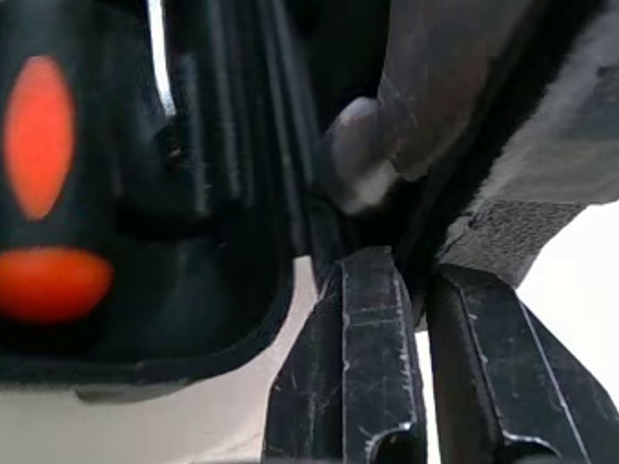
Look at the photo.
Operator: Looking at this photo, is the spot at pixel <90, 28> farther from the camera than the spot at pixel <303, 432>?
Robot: Yes.
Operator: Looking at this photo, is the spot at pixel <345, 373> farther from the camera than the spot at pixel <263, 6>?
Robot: No.
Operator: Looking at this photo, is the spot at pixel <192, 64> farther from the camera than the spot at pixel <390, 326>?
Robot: Yes.
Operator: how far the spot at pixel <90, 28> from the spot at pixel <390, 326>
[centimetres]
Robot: 11
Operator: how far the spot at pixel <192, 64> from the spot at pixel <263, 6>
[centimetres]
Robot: 2
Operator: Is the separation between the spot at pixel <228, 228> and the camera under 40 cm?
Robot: Yes.
